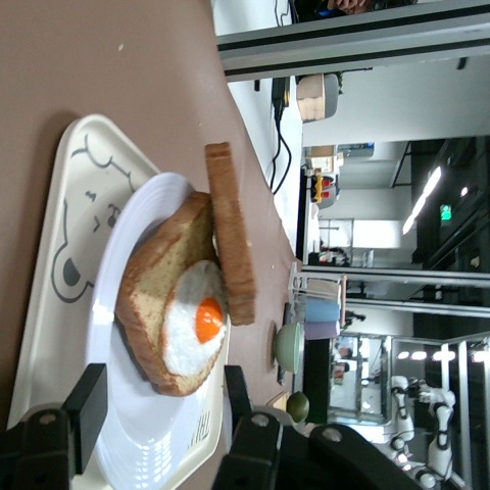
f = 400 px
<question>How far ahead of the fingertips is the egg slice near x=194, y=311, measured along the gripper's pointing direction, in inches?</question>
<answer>5.2</answer>
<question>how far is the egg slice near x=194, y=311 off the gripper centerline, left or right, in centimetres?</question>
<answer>right: 1.3</answer>
